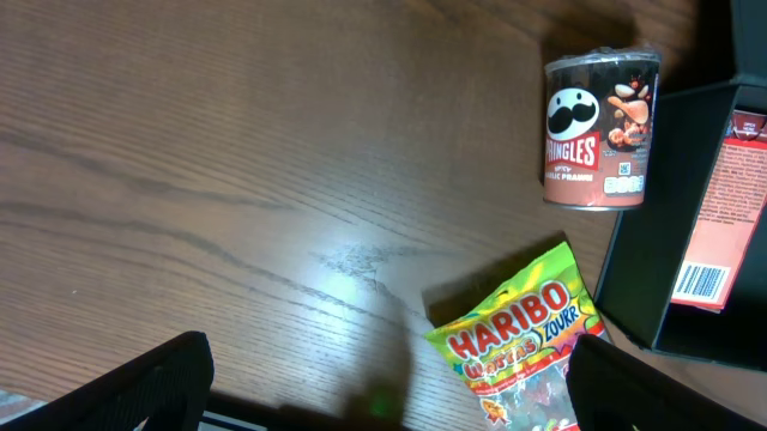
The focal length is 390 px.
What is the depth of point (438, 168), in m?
0.327
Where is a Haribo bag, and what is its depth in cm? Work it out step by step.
Pixel: (505, 346)
Opposite edges: (480, 396), (597, 315)
Apparent size = √((597 − 480)² + (396 − 315)²) = 142 px
Actual size ≈ 12.3 cm
Depth = focal length × actual size / apparent size = 390 × 12.3 / 142 = 33.8 cm
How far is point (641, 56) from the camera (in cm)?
24.3
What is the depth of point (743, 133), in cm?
26.5
